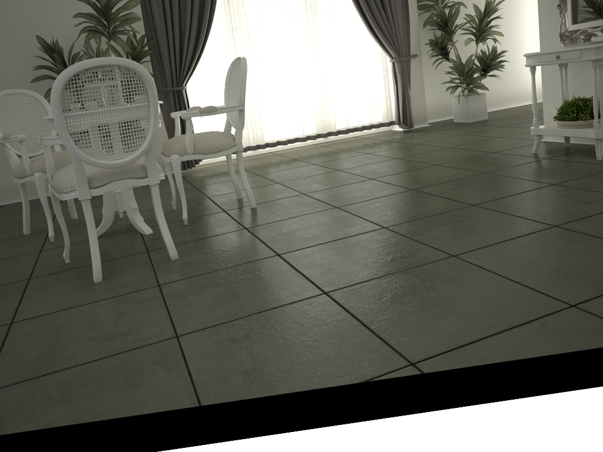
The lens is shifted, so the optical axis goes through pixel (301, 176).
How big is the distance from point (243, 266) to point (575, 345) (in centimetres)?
148

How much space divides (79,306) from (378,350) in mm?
1388

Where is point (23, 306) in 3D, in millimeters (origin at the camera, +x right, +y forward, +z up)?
(-1265, 2364, -592)

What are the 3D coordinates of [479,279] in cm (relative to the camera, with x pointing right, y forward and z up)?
(68, 199, -39)

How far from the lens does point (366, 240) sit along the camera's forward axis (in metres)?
2.63

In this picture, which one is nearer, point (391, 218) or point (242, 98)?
point (391, 218)

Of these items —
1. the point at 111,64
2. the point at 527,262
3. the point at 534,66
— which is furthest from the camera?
the point at 534,66

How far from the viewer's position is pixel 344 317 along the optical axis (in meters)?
1.83

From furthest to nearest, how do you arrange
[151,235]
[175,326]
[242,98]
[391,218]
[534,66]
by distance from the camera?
[534,66], [242,98], [151,235], [391,218], [175,326]

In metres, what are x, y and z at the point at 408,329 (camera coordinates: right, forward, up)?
(0.35, 1.69, -0.49)

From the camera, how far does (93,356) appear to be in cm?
180

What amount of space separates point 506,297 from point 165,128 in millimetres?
4594

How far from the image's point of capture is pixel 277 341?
173cm

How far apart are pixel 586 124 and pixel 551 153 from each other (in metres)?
0.38

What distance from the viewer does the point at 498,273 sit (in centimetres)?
202

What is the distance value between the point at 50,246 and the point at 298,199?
66.1 inches

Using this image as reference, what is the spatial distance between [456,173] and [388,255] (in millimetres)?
1722

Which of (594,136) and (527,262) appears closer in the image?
(527,262)

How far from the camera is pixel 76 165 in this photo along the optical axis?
2.46 m

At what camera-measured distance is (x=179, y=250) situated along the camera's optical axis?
2.91m

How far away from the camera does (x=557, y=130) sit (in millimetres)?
3990

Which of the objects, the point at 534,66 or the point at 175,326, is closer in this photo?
the point at 175,326

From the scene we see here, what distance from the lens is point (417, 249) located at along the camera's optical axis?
7.87 ft
